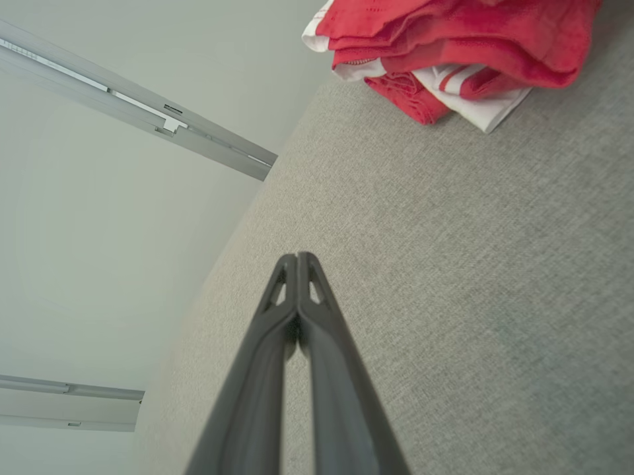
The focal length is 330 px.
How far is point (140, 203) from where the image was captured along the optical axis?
0.669m

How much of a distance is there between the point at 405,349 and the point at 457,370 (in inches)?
1.04

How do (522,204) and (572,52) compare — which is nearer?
(572,52)

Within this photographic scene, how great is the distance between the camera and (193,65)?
552 millimetres

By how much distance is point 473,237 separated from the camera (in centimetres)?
15.7

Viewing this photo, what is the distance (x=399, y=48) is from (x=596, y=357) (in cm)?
15.9

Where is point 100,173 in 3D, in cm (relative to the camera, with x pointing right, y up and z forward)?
(-43.4, 12.9, 61.2)

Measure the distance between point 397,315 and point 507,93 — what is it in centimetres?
12.0

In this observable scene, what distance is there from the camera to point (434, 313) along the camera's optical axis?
0.524ft

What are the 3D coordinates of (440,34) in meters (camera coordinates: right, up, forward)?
(0.050, 0.083, 0.136)

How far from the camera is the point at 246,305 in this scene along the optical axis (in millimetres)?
309

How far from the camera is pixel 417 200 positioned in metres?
0.187

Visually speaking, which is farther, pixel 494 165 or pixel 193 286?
pixel 193 286

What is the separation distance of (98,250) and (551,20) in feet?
2.747

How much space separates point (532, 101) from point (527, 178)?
3.9 centimetres

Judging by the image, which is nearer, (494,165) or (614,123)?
(614,123)

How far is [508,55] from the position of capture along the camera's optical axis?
122mm

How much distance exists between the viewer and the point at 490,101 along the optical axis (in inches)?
6.37

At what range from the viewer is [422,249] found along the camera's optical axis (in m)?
0.176

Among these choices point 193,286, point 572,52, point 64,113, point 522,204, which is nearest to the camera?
point 572,52

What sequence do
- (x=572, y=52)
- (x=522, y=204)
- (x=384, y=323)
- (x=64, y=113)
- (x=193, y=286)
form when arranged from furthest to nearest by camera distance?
(x=193, y=286) → (x=64, y=113) → (x=384, y=323) → (x=522, y=204) → (x=572, y=52)

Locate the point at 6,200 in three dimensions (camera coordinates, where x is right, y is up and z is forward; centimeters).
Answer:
(-62.7, 7.6, 58.9)

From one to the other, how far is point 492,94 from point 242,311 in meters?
0.257
